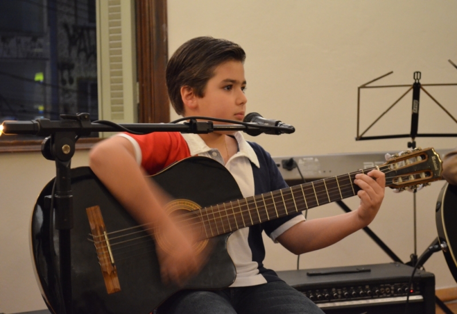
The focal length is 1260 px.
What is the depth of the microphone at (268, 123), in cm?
260.9
